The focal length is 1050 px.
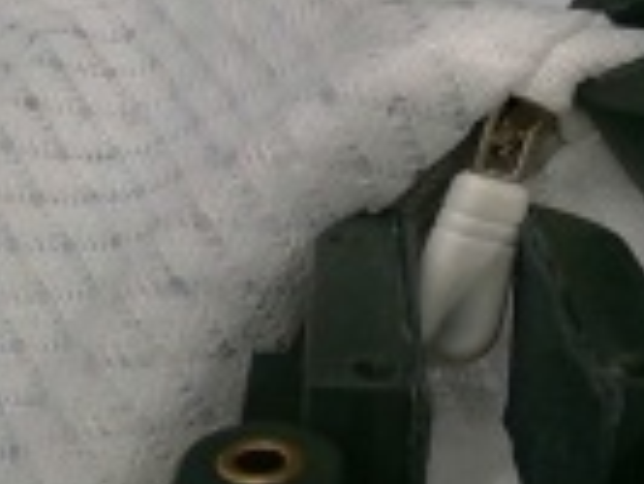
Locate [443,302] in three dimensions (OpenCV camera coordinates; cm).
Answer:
(1.1, 0.5, 9.6)

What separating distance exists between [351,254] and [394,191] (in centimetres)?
1.1

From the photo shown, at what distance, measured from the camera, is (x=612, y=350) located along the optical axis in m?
0.071

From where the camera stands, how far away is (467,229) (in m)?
0.094

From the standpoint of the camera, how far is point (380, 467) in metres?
0.070

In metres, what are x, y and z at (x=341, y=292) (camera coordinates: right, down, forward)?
(0.002, 0.004, 0.083)

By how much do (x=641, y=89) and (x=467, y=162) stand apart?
0.017 meters

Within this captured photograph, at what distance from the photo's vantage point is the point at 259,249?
0.326ft

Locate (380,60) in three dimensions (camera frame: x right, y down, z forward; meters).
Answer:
(0.005, -0.017, 0.096)

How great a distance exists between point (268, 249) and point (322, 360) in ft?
0.090

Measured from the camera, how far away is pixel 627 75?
9.4cm

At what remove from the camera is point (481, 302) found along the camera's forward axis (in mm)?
96

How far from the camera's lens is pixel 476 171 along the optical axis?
0.319 ft

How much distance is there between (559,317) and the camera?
79mm

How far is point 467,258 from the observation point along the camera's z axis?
0.094 metres
